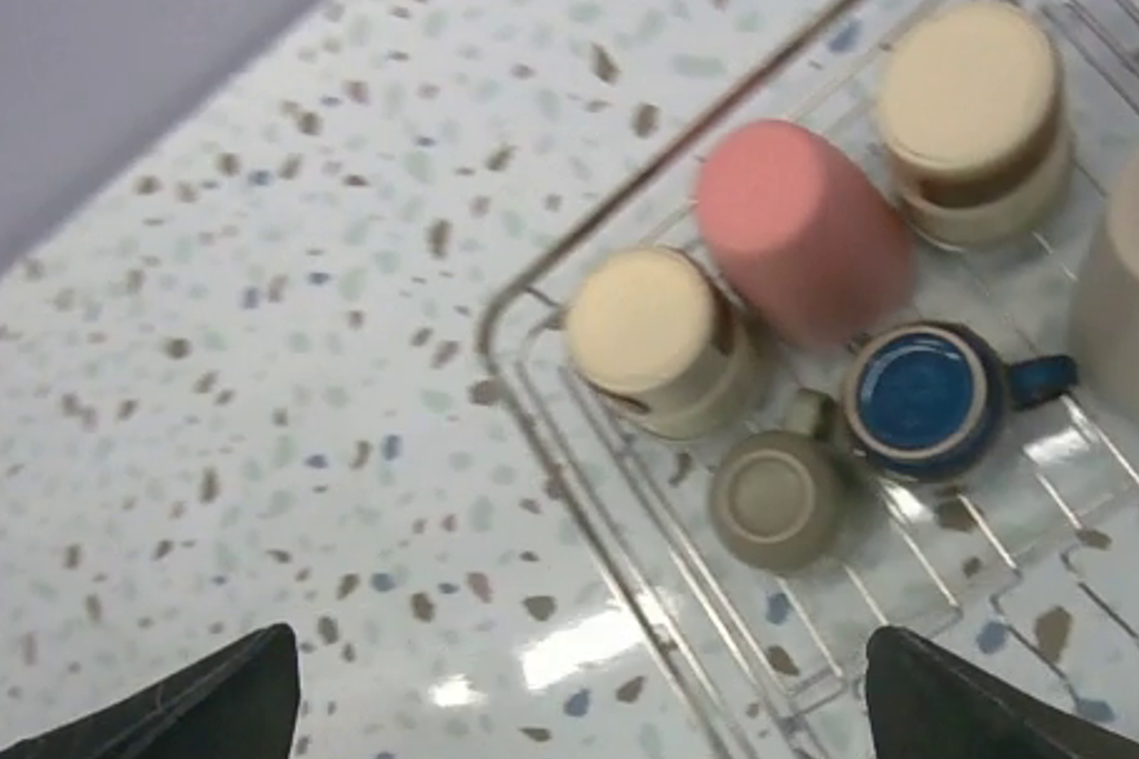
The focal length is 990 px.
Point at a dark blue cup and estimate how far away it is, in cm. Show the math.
Pixel: (927, 394)
Edge pixels: (929, 482), (973, 333)
Apparent span = √((973 - 929)² + (482 - 333)²) = 155 px
Real span ≈ 5.7 cm
Depth = focal length · real span / apparent span = 990 · 5.7 / 155 = 36.4 cm
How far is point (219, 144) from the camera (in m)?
0.67
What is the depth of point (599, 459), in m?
0.54
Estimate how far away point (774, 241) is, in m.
0.37
